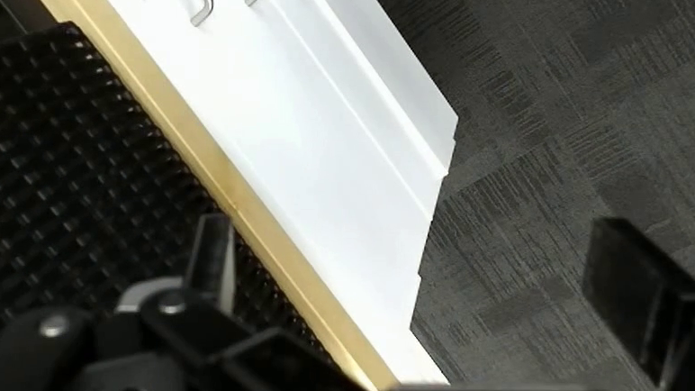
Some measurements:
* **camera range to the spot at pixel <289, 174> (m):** 0.583
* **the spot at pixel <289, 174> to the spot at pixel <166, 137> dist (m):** 0.166
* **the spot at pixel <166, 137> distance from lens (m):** 0.434
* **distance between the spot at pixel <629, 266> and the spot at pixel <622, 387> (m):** 1.503
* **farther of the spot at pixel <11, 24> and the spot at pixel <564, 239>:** spot at pixel <564, 239>
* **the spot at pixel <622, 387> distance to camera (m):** 1.498
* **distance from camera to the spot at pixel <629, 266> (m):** 0.148
